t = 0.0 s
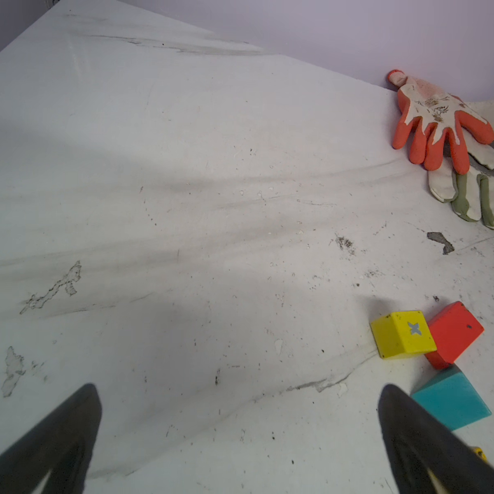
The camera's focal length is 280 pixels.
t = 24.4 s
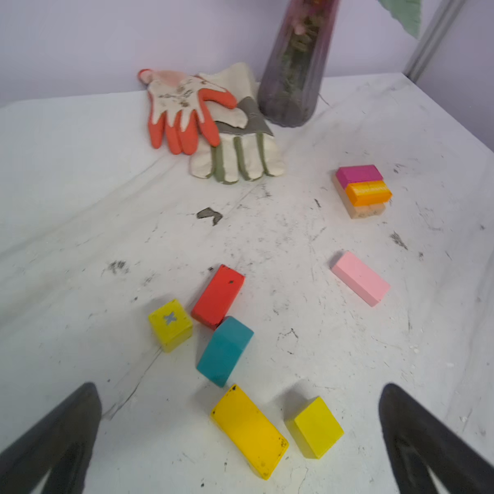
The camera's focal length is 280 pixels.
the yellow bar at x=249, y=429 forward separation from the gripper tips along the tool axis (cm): 7
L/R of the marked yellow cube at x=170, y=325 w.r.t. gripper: left
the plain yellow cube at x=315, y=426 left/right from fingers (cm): right by 6
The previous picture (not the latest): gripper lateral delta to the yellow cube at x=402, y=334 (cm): right by 12
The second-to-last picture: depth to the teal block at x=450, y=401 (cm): 20
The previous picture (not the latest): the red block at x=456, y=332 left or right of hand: right
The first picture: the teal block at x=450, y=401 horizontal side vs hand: right
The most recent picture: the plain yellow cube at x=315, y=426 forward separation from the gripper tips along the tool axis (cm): 7
